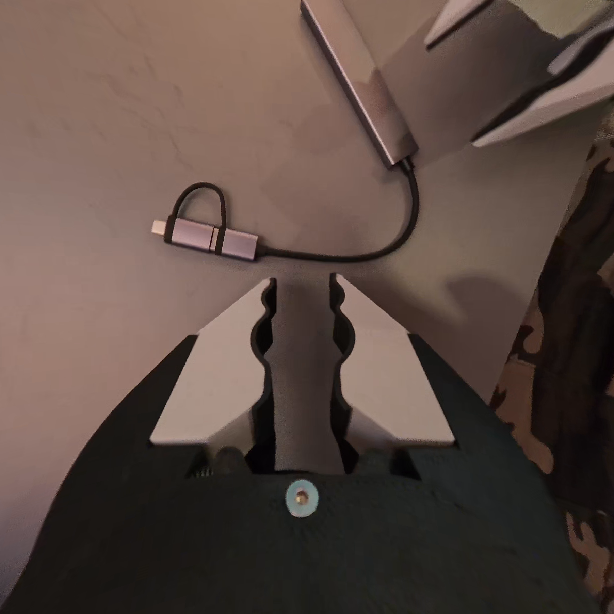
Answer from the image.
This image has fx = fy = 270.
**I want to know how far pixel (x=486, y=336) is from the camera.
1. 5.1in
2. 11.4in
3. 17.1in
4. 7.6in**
4

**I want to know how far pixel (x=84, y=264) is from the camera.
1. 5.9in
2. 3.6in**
1

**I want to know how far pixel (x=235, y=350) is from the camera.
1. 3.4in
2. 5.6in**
1

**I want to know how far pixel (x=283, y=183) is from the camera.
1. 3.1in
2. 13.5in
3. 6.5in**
3

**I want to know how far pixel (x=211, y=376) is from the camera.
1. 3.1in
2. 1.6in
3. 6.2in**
1

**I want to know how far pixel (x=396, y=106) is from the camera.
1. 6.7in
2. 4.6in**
1

